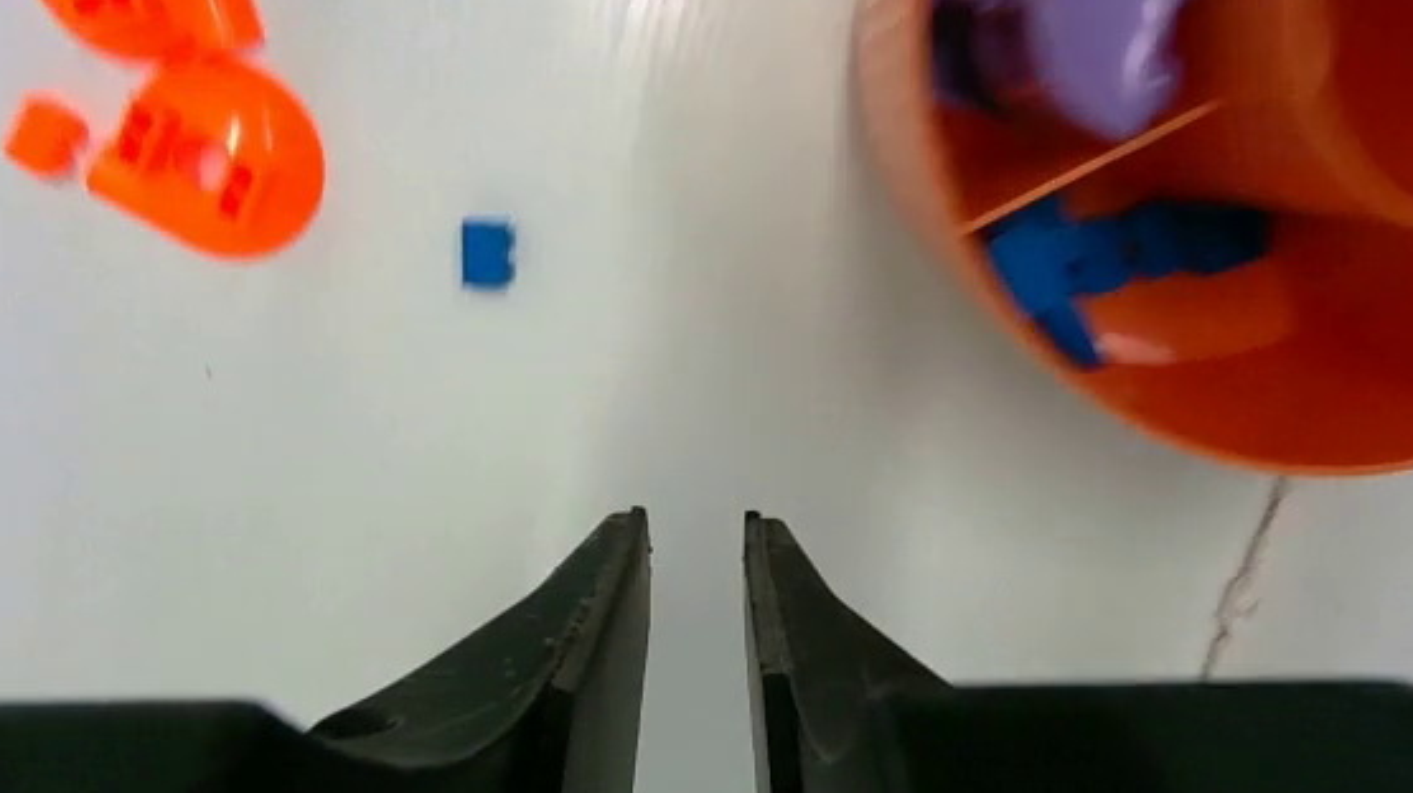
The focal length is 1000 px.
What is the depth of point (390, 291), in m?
0.247
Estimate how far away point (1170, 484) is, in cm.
26.4
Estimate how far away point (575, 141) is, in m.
0.238
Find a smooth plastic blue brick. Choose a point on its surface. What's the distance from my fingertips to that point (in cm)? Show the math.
Where the fingertips would meet: pixel (693, 539), depth ≈ 14.9 cm
Smooth plastic blue brick: pixel (484, 237), depth ≈ 23.9 cm
Forward = object depth − fingertip depth = 23.9 − 14.9 = 9.0 cm
Right of the fingertips ≈ -5.5 cm
Down from the fingertips ≈ -6.1 cm
Straight-line distance = √(forward² + right² + down²) = √(9.0² + (-5.5)² + (-6.1)²) = 12.2 cm
